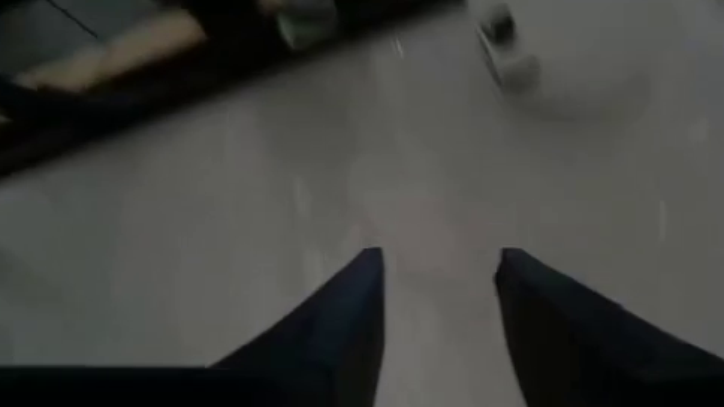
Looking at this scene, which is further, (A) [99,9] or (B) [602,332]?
(A) [99,9]

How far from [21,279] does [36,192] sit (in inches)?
3.65

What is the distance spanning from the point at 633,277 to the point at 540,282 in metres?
0.183

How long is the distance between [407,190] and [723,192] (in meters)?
0.176

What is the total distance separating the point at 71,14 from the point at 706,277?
73.8 centimetres

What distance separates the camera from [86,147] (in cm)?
45.5

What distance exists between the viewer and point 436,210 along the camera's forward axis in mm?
296

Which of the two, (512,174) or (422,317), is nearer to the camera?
(422,317)

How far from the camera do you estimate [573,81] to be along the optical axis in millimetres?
279

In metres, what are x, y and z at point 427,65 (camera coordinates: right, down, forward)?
(0.052, -0.108, 0.374)

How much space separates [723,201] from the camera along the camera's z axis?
9.38 inches

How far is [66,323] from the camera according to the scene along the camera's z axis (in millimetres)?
341

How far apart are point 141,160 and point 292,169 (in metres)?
0.148

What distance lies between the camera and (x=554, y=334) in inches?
2.98

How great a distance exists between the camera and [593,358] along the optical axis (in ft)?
0.209

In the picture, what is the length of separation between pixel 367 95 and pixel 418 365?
0.694 ft

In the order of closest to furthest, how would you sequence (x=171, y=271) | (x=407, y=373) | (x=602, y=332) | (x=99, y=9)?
1. (x=602, y=332)
2. (x=407, y=373)
3. (x=171, y=271)
4. (x=99, y=9)

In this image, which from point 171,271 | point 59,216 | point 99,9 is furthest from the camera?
point 99,9

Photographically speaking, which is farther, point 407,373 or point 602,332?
point 407,373

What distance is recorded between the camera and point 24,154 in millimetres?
461

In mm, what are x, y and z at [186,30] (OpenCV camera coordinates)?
(-177, -175, 500)

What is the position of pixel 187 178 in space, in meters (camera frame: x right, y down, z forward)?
(-0.134, -0.019, 0.388)

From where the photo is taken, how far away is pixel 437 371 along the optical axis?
242 millimetres
